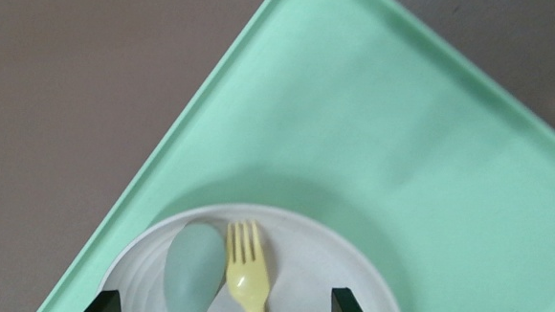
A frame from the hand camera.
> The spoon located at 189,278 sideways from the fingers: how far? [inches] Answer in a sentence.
With respect to the gripper tips, the lateral displacement of the spoon located at 189,278 is 1.0 inches to the left.
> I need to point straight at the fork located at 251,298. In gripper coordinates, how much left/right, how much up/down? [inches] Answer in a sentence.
The in-plane displacement from the gripper axis to the fork located at 251,298 amounts to 0.4 inches to the right and 1.4 inches down.
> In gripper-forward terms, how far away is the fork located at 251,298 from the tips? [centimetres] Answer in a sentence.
For the fingertips to be even with the fork located at 251,298, the arm must advance 6.7 centimetres.
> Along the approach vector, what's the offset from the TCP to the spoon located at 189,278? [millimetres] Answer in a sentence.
Only counting the approach direction, the spoon located at 189,278 is forward of the fingertip plane by 54 millimetres.
